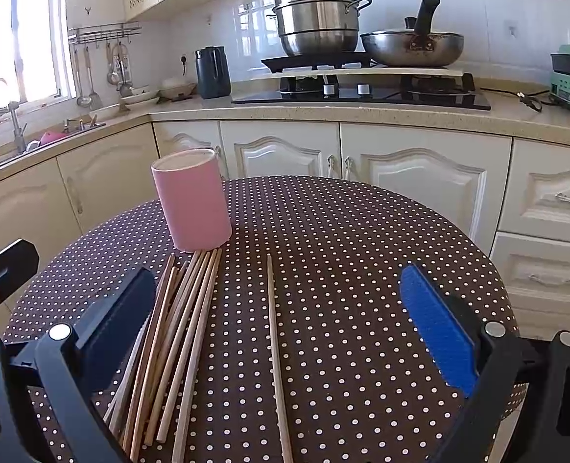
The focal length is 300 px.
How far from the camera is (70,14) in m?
0.981

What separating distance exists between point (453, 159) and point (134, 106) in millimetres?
1501

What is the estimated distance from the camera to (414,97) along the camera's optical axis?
694mm

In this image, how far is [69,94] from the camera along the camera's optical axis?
1.205 meters

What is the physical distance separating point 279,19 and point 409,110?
56.6cm

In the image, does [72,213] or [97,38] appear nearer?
[72,213]

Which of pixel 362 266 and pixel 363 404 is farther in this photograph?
pixel 362 266

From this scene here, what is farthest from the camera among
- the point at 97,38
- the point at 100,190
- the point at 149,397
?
the point at 97,38

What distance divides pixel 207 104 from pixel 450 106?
0.835 meters

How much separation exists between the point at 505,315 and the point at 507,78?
1037 millimetres

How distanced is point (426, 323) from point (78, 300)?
35.2 centimetres

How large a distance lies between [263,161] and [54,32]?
145.3cm

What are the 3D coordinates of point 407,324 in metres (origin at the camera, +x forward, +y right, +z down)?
(0.236, 0.103, 0.083)

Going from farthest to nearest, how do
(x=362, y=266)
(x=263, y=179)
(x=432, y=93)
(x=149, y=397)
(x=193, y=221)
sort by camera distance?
1. (x=432, y=93)
2. (x=263, y=179)
3. (x=193, y=221)
4. (x=362, y=266)
5. (x=149, y=397)

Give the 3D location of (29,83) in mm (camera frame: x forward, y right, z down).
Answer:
(1015, -1353, -700)

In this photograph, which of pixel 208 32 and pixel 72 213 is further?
pixel 208 32

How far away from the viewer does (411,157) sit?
619 mm

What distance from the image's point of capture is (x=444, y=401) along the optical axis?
167 millimetres

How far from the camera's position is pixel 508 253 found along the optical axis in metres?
0.584

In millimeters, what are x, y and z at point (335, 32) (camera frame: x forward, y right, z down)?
(758, 157, -592)

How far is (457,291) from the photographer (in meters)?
0.252

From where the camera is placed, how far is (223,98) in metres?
1.119

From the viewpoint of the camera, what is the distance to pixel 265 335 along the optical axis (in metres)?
0.249
